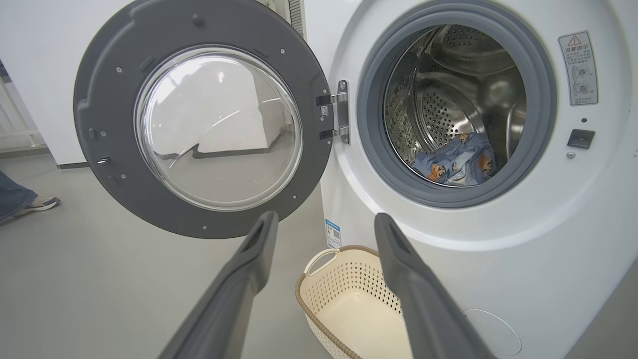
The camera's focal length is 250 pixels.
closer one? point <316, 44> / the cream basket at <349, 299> point <316, 44>
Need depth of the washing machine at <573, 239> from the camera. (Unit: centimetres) 29.9
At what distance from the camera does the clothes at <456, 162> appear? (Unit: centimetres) 53.7
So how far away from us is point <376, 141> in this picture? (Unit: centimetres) 53.3
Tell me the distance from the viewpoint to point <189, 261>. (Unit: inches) 31.0
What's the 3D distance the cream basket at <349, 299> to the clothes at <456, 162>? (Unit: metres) 0.419
